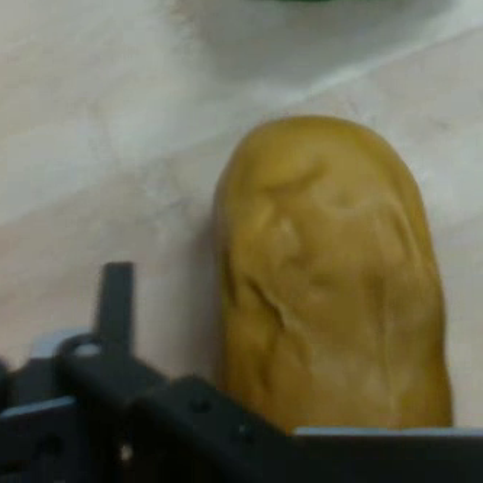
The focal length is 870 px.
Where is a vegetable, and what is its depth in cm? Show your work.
Location: (332, 298)
Endpoints: (222, 279), (437, 268)
Apparent size = sqrt((437 - 222)^2 + (279 - 268)^2) = 215 px
Real size: about 4.6 cm
Distance from the camera = focal length * real size / apparent size = 870 * 4.6 / 215 = 18.6 cm
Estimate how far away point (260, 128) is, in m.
0.208
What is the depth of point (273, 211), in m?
0.190
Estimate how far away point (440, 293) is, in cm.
18.8
